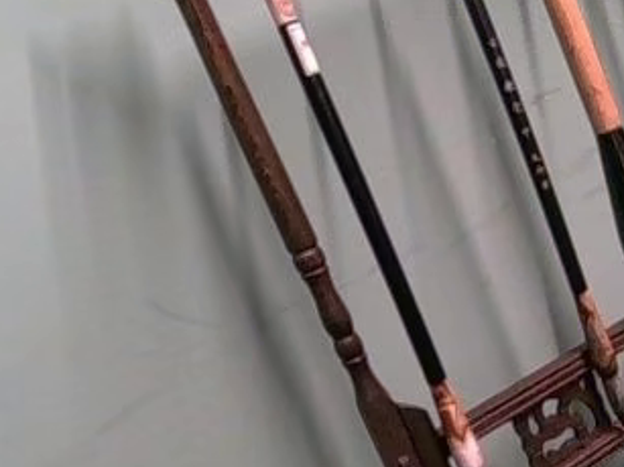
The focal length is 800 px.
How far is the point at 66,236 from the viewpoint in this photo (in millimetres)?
409

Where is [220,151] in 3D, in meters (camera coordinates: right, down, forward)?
(-0.047, -0.043, 0.436)

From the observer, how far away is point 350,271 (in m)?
0.454

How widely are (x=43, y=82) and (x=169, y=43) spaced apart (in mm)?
65

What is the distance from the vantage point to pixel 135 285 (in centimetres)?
41.3

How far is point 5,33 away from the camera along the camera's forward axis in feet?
1.357

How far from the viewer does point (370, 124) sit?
0.460m

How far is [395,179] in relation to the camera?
0.463 metres

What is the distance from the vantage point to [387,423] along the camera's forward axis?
35.7 centimetres

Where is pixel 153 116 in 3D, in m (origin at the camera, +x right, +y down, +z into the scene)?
(-0.080, -0.060, 0.427)

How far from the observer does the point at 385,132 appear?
0.462m

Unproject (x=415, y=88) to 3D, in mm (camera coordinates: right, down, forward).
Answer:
(61, -84, 466)

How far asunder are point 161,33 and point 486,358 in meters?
0.261

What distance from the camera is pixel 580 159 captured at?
49.5 centimetres

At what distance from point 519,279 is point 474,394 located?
0.077m

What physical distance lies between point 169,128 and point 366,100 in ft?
0.362
